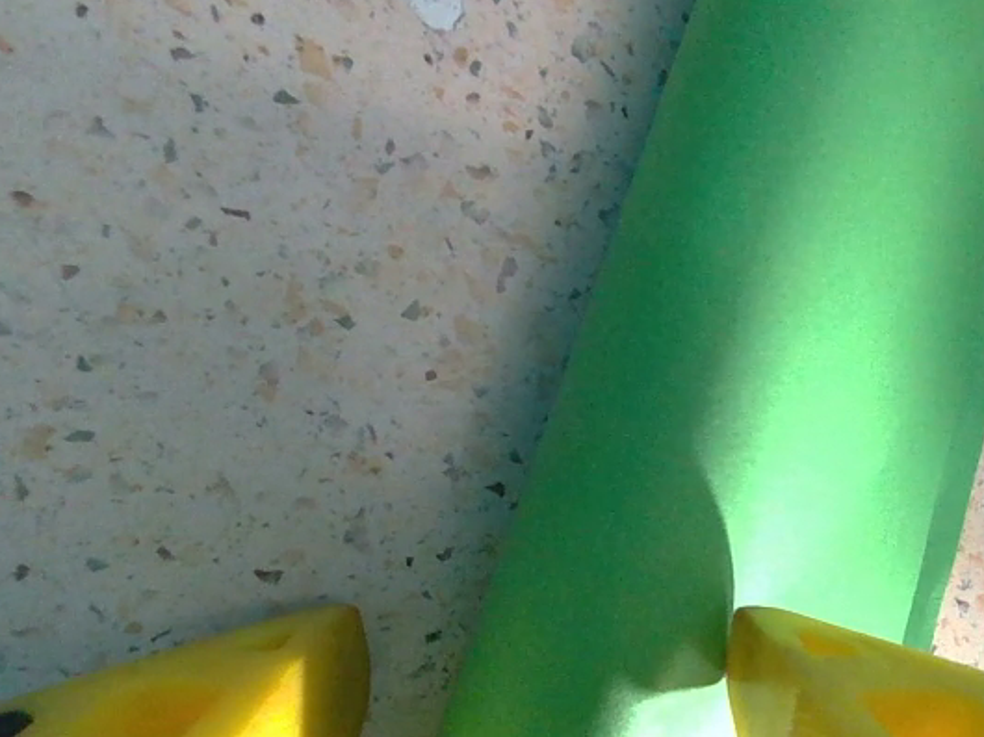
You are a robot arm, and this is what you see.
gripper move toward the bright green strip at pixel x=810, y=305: Right: 1.3 inches, then up: 1.5 inches, then forward: 0.8 inches.
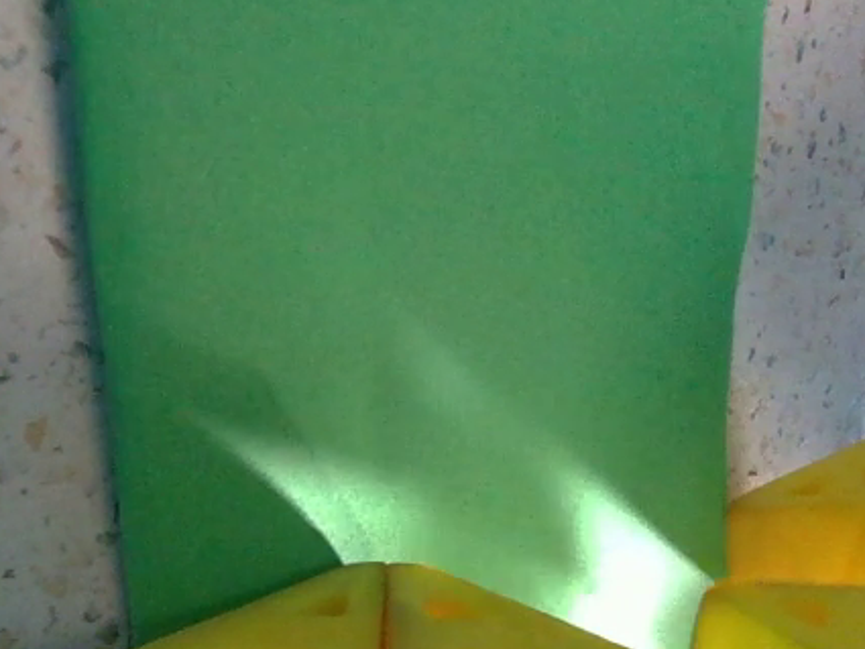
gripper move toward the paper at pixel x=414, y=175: Right: 0.1 inches, then up: 1.9 inches, then forward: 0.6 inches.
